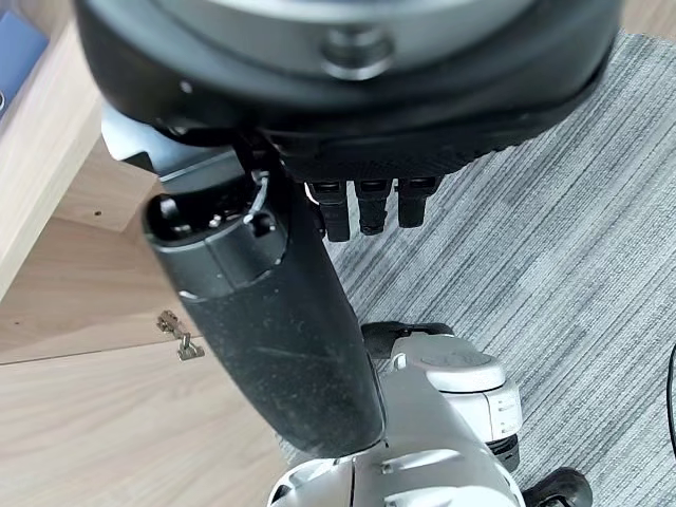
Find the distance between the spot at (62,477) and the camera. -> 30.5 cm
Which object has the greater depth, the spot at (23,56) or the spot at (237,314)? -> The spot at (23,56)
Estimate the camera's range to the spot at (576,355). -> 52.0 cm
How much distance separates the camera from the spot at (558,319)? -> 52.9 cm
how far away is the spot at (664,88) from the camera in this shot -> 50.5 cm
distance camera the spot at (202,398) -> 49.9 cm
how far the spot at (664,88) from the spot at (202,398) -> 88.7 cm
